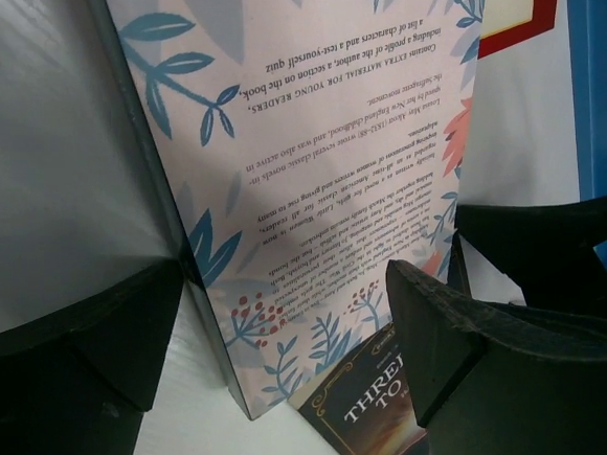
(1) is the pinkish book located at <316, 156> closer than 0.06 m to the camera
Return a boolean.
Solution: false
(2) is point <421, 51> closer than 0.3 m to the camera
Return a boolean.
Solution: true
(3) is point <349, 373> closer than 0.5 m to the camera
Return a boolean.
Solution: true
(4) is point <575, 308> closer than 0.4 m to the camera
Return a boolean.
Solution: true
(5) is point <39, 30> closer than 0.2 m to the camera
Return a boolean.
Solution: true
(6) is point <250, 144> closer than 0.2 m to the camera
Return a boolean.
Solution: true
